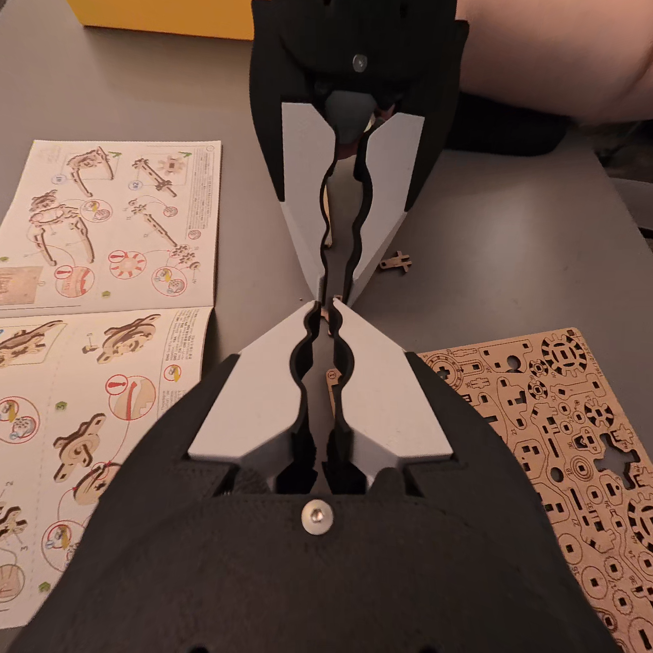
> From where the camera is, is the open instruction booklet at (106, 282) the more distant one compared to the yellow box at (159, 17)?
no
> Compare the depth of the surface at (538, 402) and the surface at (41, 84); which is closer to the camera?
the surface at (538, 402)
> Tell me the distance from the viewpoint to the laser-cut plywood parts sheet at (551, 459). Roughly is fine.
about 16 cm
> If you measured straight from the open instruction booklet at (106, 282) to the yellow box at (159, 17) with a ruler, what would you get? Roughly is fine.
about 29 cm
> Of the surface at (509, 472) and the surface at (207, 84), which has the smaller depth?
the surface at (509, 472)
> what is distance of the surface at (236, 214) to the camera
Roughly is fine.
about 21 cm
